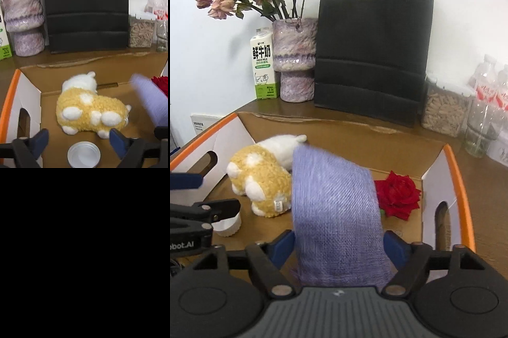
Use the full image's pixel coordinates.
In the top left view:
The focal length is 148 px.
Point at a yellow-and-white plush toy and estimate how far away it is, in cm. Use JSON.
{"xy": [90, 109], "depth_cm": 19.1}
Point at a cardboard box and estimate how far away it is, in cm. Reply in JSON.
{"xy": [9, 101], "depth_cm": 17.8}
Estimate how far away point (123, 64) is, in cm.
28.3
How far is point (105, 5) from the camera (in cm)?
38.0
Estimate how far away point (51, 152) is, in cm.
19.4
